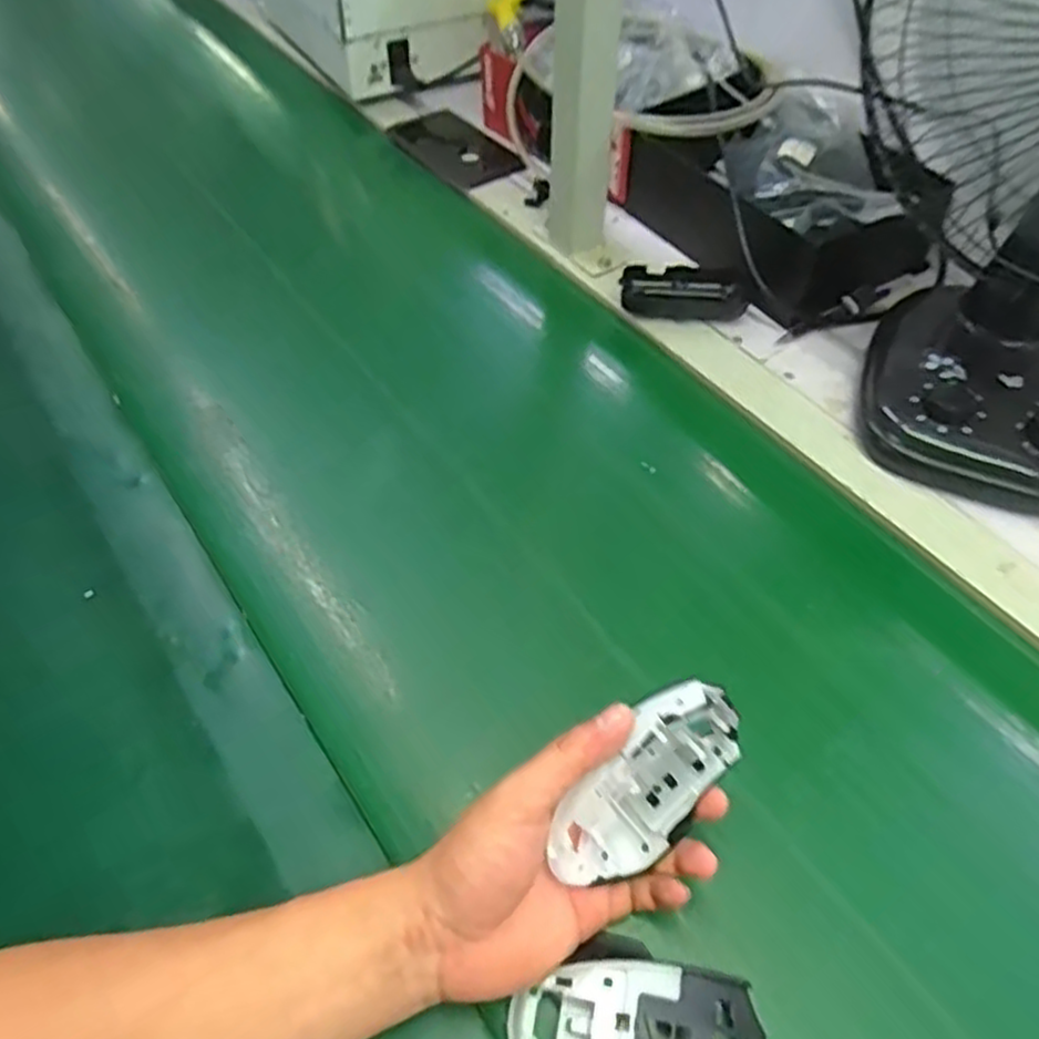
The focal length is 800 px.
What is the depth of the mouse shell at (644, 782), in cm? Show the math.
Edges: (721, 688), (566, 885)
Actual size: about 12.5 cm
Size in pixels = sqrt((721 - 566)^2 + (885 - 688)^2) = 251 px
Depth = focal length * actual size / size in pixels = 800 * 12.5 / 251 = 39.8 cm
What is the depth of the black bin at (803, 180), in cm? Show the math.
Edges: (670, 98), (919, 290)
Actual size: about 29.4 cm
Size in pixels = sqrt((919 - 670)^2 + (290 - 98)^2) = 314 px
Depth = focal length * actual size / size in pixels = 800 * 29.4 / 314 = 74.9 cm
